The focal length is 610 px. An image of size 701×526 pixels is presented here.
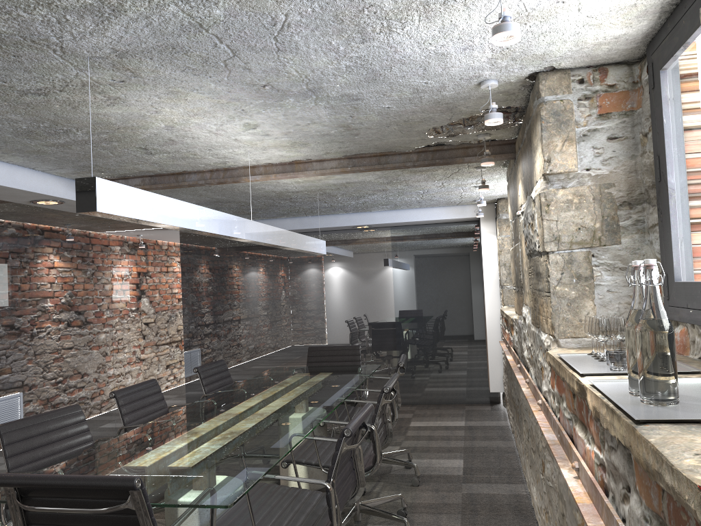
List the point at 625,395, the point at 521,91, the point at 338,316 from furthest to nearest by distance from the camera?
the point at 338,316, the point at 521,91, the point at 625,395

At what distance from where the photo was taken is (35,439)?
2690 millimetres

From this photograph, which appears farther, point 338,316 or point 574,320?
point 338,316

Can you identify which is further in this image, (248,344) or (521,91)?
(248,344)

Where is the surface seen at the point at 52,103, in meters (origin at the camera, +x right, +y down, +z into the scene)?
(-1.21, -0.65, 2.47)

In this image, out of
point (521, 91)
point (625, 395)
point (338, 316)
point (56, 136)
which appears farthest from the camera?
point (338, 316)

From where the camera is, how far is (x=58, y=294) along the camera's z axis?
518 centimetres

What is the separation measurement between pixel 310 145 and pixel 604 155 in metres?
1.64

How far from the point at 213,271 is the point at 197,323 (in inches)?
26.0

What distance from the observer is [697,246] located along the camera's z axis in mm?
1859

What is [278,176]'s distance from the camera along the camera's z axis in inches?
150

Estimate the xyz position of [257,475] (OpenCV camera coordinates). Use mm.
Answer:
(-322, 738, 2107)

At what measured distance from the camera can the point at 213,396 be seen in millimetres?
3766

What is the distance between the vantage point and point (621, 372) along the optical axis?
1681 millimetres

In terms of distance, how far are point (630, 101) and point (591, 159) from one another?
0.25 meters

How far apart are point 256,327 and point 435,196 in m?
2.82

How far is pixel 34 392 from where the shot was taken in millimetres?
4839

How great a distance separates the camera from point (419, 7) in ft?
5.82

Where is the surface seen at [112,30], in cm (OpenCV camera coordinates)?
(-71, -70, 182)

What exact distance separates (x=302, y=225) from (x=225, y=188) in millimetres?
2105

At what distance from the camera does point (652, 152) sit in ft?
7.14

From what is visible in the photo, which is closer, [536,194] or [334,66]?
[334,66]

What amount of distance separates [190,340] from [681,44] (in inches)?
254
